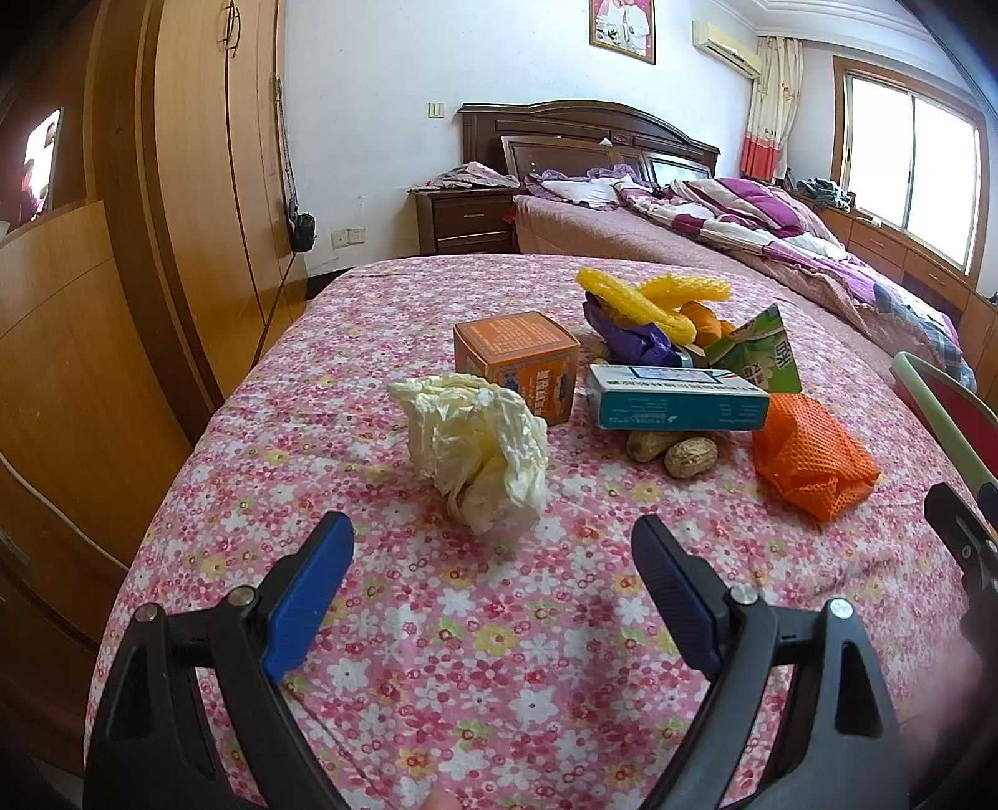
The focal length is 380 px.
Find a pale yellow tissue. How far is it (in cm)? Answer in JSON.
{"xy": [476, 437], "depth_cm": 13.2}
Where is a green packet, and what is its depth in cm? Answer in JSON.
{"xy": [756, 349], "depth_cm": 19.2}
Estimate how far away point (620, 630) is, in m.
0.109
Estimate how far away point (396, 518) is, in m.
0.147
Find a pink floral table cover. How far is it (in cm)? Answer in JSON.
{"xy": [521, 673], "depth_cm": 9.9}
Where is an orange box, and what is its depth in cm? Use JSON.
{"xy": [524, 352], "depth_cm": 16.2}
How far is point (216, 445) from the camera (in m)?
0.176
